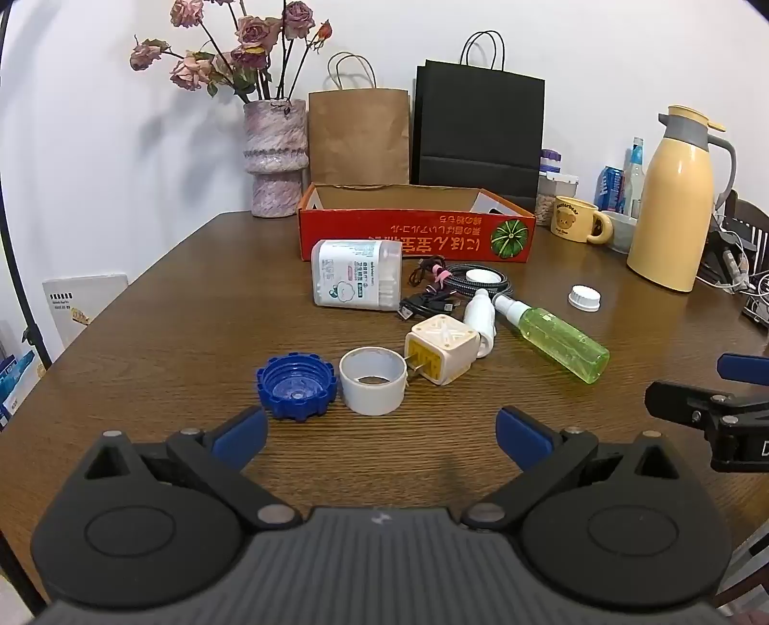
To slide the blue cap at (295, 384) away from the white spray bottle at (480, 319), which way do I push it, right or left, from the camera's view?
left
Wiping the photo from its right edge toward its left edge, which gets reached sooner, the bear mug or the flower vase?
the bear mug
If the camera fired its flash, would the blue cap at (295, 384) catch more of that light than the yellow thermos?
yes
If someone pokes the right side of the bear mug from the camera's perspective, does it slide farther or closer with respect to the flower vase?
closer
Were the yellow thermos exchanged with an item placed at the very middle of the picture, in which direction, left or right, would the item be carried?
right
